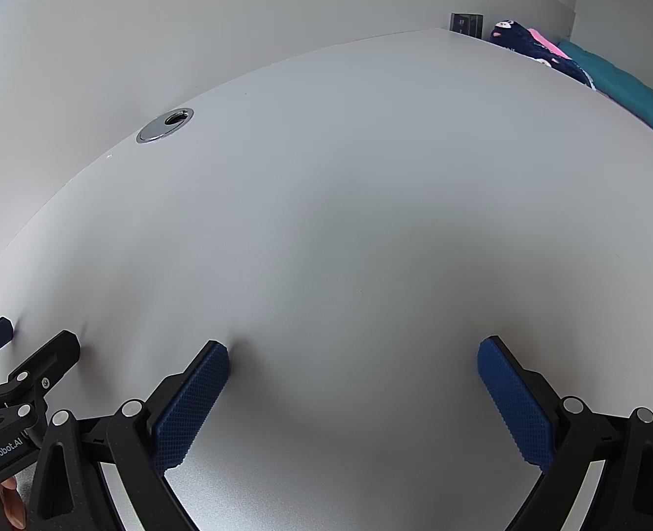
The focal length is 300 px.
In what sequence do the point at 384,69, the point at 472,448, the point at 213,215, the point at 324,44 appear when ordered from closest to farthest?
1. the point at 472,448
2. the point at 213,215
3. the point at 384,69
4. the point at 324,44

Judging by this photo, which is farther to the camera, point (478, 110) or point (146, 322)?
point (478, 110)

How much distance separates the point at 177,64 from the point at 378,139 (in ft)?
0.812

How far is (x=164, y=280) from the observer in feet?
0.458

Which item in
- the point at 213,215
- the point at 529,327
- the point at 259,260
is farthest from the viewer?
the point at 213,215

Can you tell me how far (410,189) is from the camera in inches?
6.31

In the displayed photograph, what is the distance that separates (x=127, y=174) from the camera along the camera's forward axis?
20.7 centimetres

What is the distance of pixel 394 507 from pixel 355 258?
0.105 meters

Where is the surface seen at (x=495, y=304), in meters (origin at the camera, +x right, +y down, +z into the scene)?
(0.073, 0.018, 0.116)

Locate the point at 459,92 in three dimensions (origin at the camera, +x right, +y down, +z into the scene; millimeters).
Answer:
(128, -171, 240)

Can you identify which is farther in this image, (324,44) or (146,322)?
(324,44)

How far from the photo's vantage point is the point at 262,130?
213mm

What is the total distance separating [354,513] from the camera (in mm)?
76

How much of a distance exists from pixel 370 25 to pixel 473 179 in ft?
1.283

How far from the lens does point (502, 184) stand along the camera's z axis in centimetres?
15.9

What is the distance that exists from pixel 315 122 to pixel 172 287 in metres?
0.157

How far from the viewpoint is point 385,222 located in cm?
14.8

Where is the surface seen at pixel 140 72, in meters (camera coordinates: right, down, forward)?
(-0.202, -0.198, 0.222)

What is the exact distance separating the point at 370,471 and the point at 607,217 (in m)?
0.213

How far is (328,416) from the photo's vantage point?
9.8 centimetres

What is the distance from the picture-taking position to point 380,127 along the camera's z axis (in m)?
0.202

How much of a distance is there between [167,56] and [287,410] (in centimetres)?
34.3

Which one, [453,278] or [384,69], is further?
[384,69]
